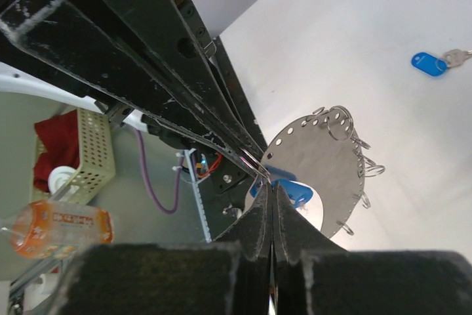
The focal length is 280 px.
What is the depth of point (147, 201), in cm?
57.4
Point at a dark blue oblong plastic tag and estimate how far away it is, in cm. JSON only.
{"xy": [430, 65], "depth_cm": 36.0}
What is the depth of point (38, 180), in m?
0.682
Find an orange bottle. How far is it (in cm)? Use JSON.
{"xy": [54, 226], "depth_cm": 49.9}
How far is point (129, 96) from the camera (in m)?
0.117
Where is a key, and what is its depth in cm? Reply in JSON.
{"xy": [455, 56], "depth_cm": 35.1}
